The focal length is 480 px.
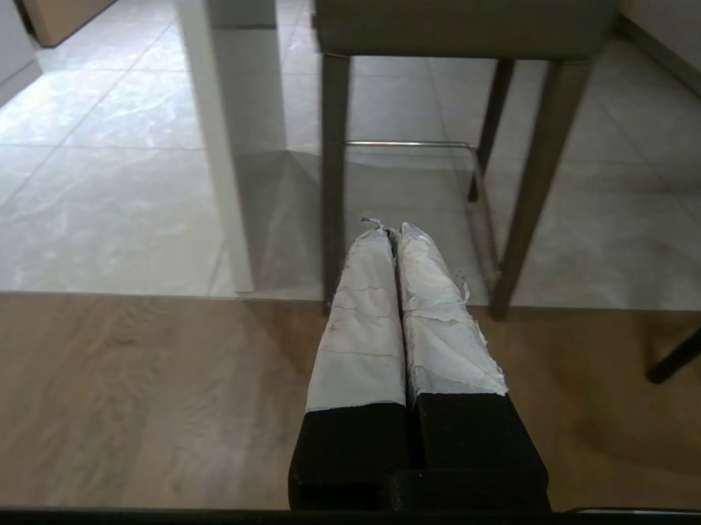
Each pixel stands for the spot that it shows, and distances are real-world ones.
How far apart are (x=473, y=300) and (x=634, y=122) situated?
43.98 inches

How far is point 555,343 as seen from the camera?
0.962 m

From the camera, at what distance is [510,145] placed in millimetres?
1540

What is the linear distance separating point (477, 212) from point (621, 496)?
0.733m

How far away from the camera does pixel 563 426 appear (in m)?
0.834

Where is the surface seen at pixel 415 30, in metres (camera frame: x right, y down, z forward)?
(0.083, -0.295, 0.608)

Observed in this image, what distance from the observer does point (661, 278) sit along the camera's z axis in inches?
43.39

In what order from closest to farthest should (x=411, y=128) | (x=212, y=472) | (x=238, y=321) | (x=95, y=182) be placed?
(x=212, y=472), (x=238, y=321), (x=95, y=182), (x=411, y=128)

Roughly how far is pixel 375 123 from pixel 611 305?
95.0 cm

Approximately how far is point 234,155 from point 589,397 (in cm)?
78.1

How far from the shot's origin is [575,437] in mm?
819

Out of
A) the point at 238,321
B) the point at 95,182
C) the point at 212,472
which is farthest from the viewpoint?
the point at 95,182

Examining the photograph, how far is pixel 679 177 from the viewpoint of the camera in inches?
55.56

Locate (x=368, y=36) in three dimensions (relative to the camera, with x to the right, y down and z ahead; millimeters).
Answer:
(23, -290, 615)

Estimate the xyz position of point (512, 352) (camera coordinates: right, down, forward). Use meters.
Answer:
(0.323, 0.180, 0.944)

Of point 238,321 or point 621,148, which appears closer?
point 238,321

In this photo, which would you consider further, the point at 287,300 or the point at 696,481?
the point at 287,300

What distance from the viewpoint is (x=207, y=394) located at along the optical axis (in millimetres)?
856

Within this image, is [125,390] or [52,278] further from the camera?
[52,278]

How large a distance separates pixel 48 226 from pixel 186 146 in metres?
0.472

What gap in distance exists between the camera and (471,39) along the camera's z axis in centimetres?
61.3

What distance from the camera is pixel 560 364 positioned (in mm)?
925

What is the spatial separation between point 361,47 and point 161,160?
38.19 inches
